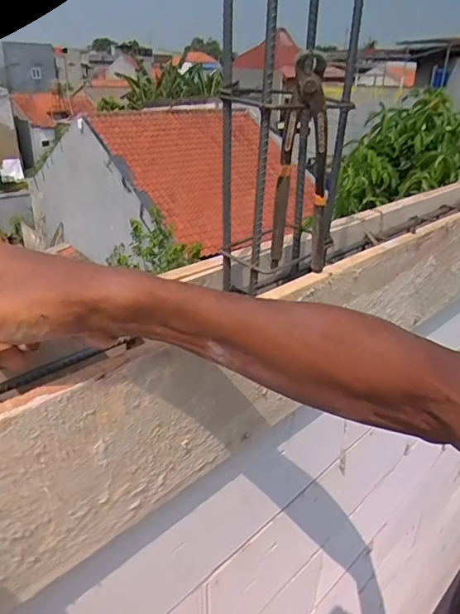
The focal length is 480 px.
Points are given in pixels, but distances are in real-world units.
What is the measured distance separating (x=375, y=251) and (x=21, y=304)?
44.7 centimetres

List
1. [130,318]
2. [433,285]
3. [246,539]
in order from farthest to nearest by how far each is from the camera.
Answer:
[433,285], [246,539], [130,318]

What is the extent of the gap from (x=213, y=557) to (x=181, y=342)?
1.231ft

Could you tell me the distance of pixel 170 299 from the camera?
30.3 cm

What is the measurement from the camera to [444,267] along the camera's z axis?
0.781 meters

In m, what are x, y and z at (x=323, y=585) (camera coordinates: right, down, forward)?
(0.181, 0.541, 0.925)

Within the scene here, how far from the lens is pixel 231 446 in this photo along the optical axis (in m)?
0.507

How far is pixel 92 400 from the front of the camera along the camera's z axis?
0.349m

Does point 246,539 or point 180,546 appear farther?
point 246,539

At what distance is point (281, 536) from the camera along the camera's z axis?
708 mm

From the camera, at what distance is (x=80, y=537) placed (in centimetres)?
38.8

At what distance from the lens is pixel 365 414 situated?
33.6cm

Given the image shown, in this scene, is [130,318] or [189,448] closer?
[130,318]

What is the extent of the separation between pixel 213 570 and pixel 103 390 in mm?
361

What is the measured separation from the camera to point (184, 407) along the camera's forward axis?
428mm

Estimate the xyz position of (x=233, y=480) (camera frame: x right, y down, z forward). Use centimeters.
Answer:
(0.4, 20.6, 56.5)

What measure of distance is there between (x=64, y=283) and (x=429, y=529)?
1.873m

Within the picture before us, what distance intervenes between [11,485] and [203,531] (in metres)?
0.287

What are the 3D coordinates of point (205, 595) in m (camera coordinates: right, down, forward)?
(-0.031, 0.367, 0.606)

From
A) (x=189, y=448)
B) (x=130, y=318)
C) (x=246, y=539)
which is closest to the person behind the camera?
(x=130, y=318)

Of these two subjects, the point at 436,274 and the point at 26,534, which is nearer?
the point at 26,534

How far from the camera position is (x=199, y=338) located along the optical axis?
32.3 cm

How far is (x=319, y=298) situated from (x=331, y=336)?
0.213 meters
